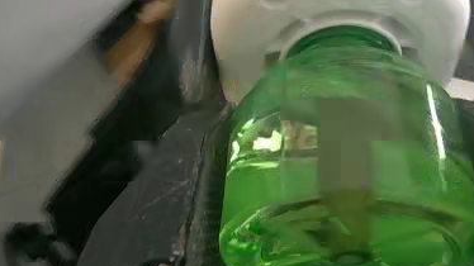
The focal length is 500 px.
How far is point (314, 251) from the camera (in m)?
0.08
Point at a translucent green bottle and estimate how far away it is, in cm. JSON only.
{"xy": [352, 199], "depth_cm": 7.1}
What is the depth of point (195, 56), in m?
0.11
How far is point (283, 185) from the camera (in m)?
0.07
